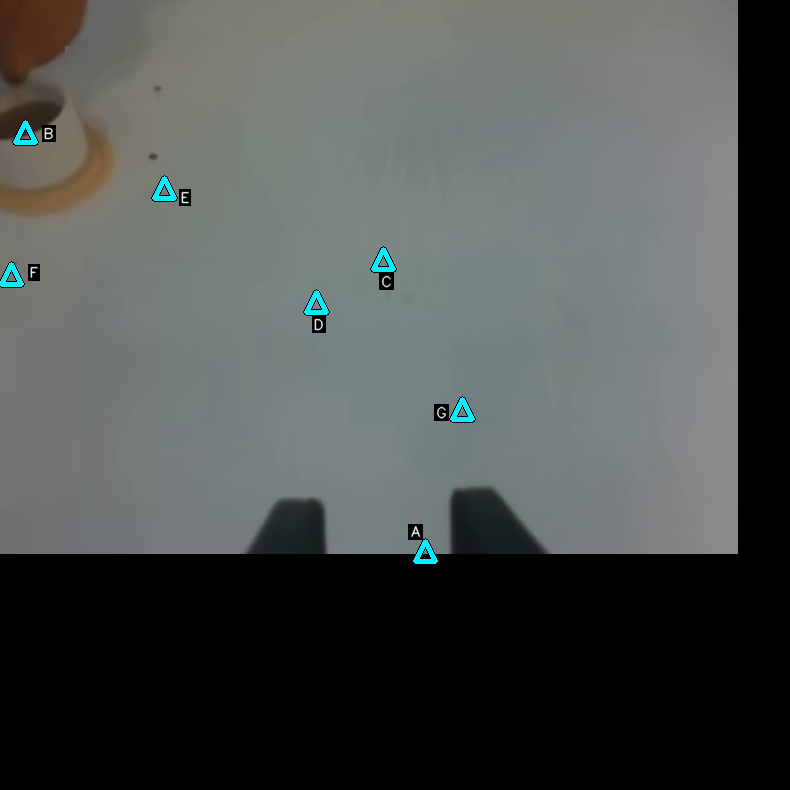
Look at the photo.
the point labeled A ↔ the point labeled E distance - 24.0 centimeters
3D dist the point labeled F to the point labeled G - 23.2 centimeters
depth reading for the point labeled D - 41.5 centimeters
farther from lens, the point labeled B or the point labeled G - the point labeled B
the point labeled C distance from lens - 43.1 centimeters
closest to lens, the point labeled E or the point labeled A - the point labeled A
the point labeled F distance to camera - 43.6 centimeters
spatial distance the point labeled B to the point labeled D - 18.4 centimeters
